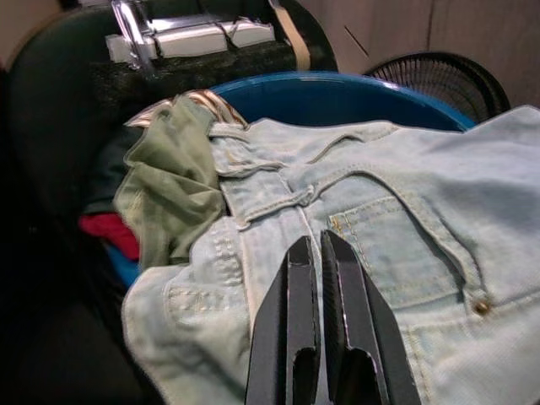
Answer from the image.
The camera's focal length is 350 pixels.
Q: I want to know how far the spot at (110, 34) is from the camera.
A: Somewhere near 37.8 centimeters.
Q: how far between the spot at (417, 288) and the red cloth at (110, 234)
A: It comes to 18.1 centimeters.
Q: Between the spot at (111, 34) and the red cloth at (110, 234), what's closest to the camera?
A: Closer: the red cloth at (110, 234)
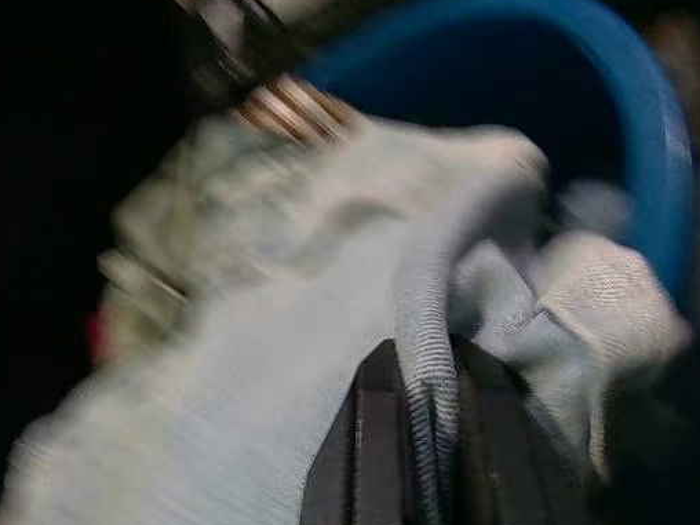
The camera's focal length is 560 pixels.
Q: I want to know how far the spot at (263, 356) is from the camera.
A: Somewhere near 14.2 centimeters.
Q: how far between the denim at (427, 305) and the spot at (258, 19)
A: It comes to 38.0 centimeters.
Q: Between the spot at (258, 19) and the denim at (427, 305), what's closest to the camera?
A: Closer: the denim at (427, 305)
